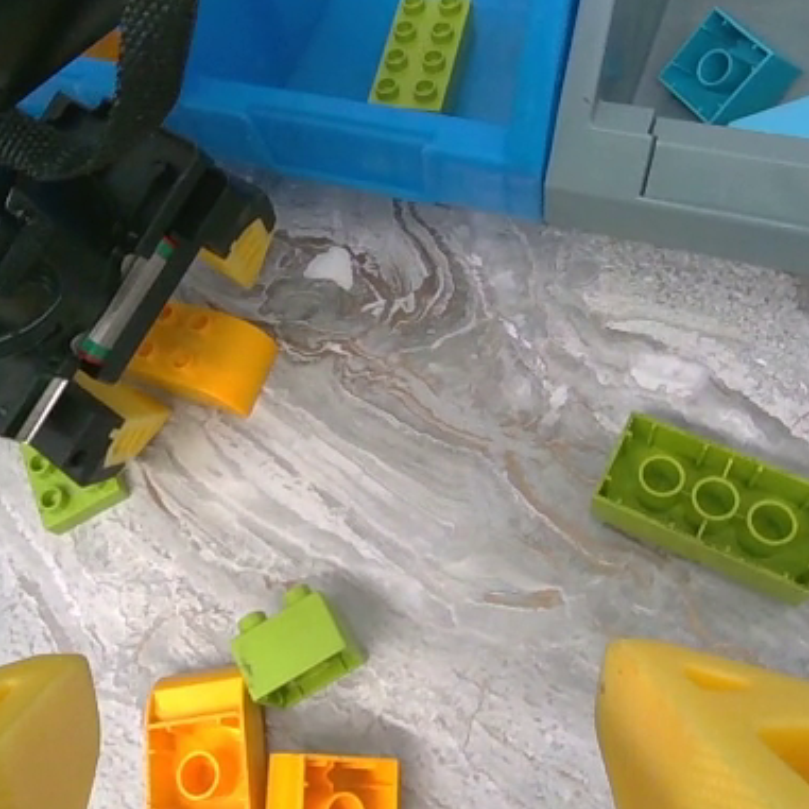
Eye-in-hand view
Question: Supposing the image were spun a quarter turn twice, would the teal brick at (x=729, y=62) lie to the left or right of the small green brick at (x=302, y=644)?
Answer: left

Question: Rotate this image 180 degrees: would the longer green brick at (x=716, y=502) then appear higher than the teal brick at (x=729, y=62)?
Answer: yes

Question: If you number the objects in this photo along a horizontal line so that the small green brick at (x=302, y=644) gets a larger number than the teal brick at (x=729, y=62), do you start counting from the left or right?
Answer: right

